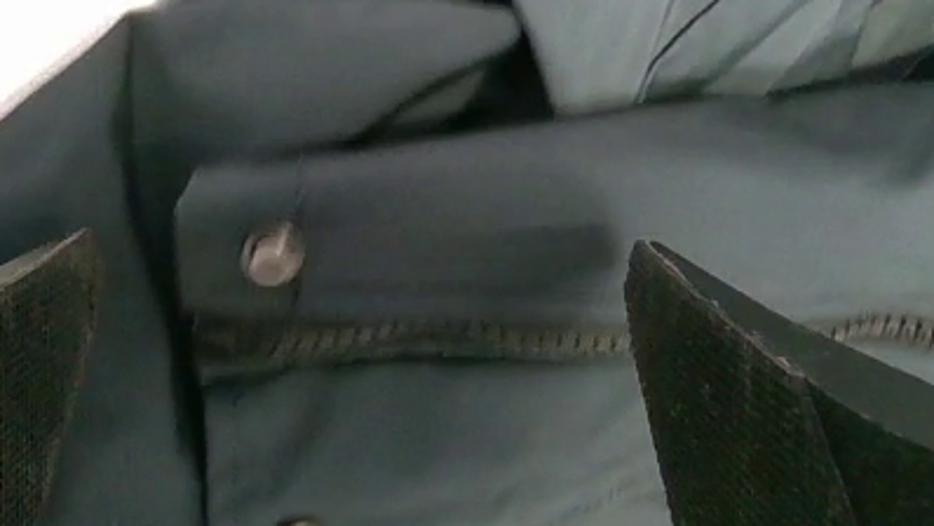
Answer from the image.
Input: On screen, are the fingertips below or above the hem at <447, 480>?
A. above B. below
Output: A.
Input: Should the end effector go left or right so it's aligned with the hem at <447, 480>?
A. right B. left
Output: A.
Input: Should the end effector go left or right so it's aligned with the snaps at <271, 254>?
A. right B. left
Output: B.
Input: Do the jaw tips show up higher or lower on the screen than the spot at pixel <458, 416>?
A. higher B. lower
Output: A.
